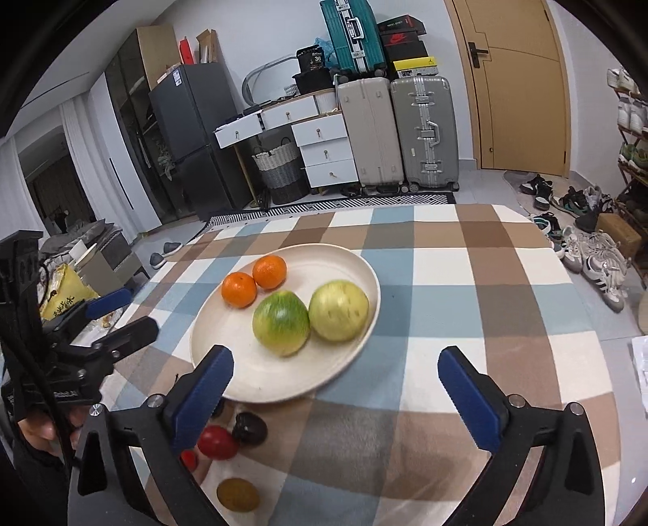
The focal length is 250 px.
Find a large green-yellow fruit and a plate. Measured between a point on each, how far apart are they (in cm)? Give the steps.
Large green-yellow fruit: at (280, 320), depth ≈ 21.6 cm
Plate: at (264, 377), depth ≈ 21.9 cm
Offset across the image ≈ 6.0 cm
Depth offset = 21.9 - 21.6 = 0.3 cm
Straight-line distance = √(offset across the image² + depth offset²) = √(6.0² + 0.3²) = 6.0 cm
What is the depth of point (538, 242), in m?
0.264
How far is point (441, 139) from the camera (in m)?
1.309
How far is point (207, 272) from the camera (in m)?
0.410
